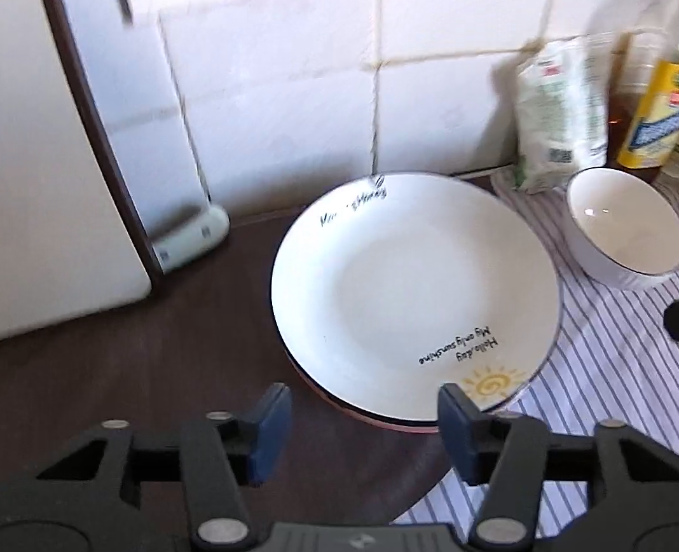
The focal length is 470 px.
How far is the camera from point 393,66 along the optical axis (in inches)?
13.61

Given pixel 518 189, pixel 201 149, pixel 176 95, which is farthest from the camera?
pixel 518 189

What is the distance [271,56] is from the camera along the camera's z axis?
0.312 metres

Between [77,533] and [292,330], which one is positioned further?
[292,330]

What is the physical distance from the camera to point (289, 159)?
39.6cm

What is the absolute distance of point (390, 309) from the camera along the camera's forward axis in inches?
13.60

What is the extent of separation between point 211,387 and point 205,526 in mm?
282

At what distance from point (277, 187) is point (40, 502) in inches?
14.72

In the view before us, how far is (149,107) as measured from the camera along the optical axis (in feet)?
1.028

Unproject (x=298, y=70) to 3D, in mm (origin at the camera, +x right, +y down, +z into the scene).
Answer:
(-31, -152, 328)

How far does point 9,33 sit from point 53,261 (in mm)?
177

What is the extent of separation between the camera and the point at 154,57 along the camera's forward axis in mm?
283

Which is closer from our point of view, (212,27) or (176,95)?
(212,27)

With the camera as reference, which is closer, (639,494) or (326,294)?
(639,494)

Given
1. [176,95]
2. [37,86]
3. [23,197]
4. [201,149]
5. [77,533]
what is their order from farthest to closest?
[201,149], [176,95], [23,197], [37,86], [77,533]

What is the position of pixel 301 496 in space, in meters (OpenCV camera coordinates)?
(-0.025, 0.142, 0.285)

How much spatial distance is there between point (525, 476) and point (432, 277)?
290 millimetres

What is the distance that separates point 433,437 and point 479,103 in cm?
28.7

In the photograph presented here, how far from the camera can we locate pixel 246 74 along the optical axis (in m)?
0.318

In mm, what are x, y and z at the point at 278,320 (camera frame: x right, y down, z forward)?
(-39, 28, 304)

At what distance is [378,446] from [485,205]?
19.9 cm

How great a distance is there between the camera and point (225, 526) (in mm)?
61

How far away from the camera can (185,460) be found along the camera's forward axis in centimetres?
8.1
